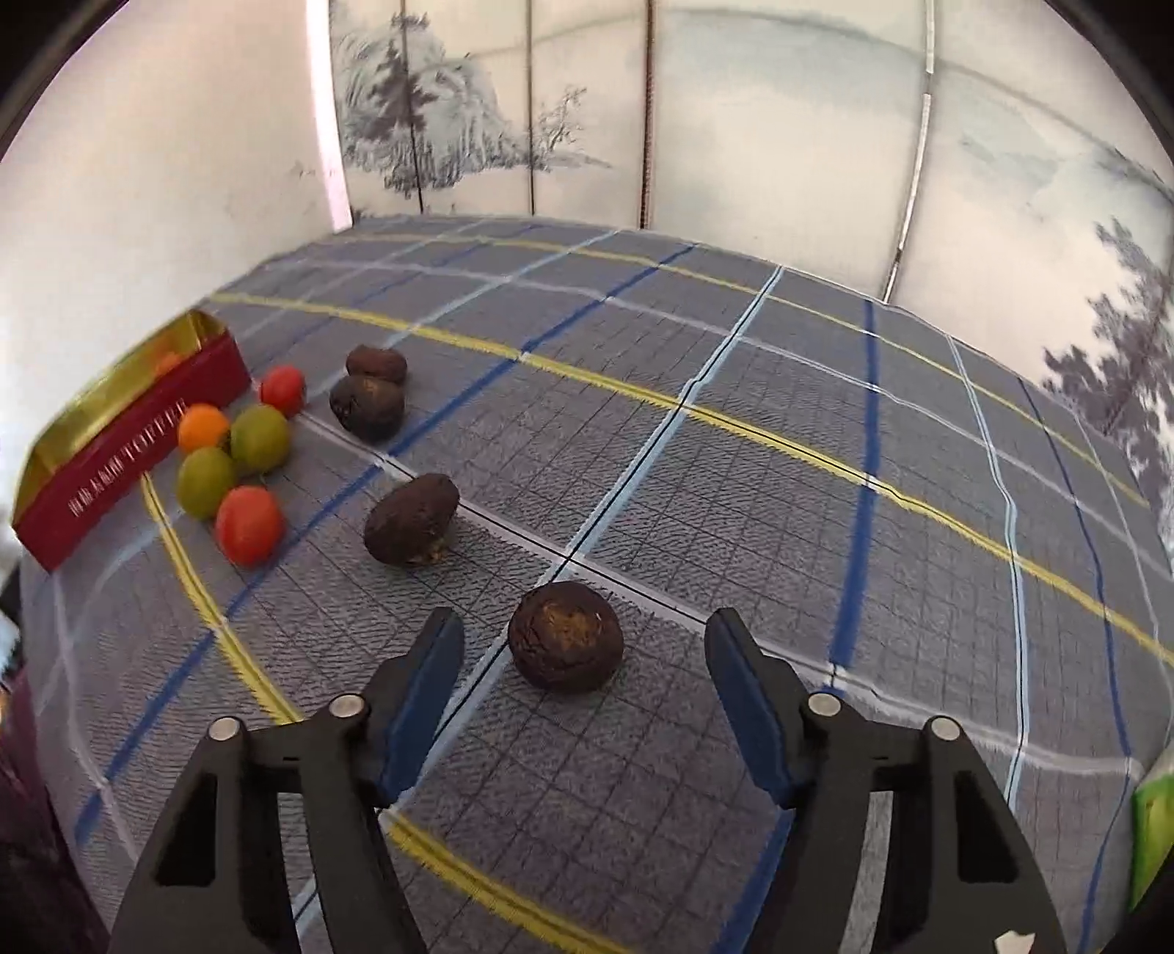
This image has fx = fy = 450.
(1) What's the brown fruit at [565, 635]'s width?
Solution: 3.3 cm
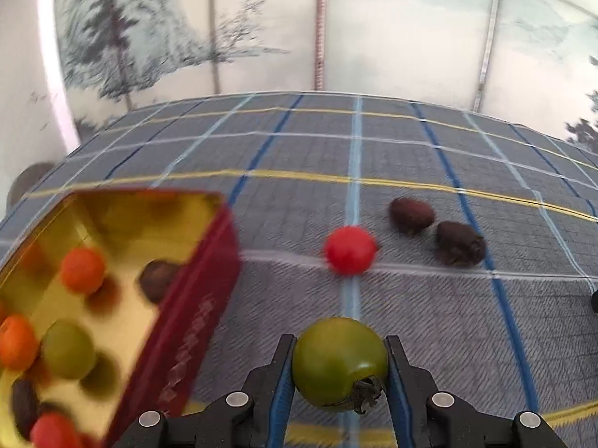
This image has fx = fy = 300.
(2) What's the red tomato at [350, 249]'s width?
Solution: 3.2 cm
